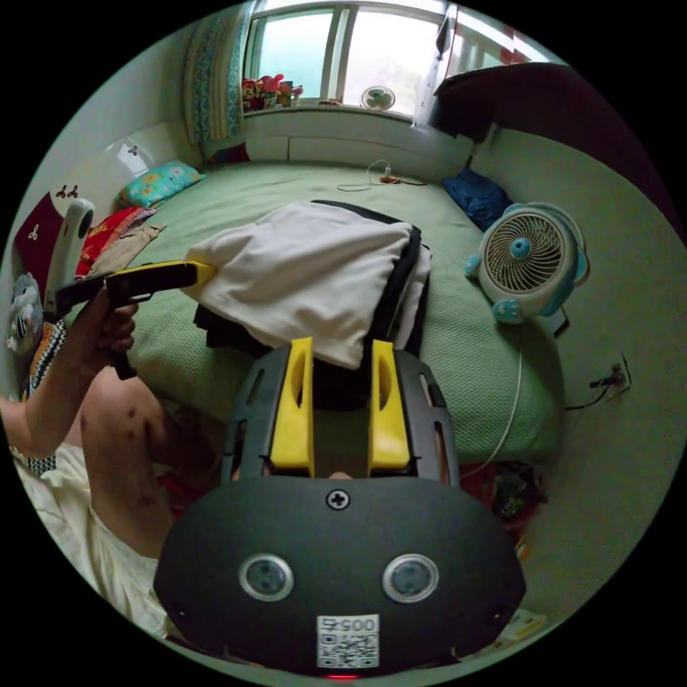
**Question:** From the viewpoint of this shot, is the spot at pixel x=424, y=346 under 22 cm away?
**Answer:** no

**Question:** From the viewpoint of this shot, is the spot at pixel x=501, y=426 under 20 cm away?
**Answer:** no

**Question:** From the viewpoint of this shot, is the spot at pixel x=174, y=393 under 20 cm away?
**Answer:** no

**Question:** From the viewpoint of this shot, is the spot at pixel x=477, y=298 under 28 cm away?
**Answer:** no

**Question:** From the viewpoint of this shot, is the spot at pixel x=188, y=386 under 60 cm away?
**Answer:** yes

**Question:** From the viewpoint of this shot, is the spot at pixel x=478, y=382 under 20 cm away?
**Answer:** no

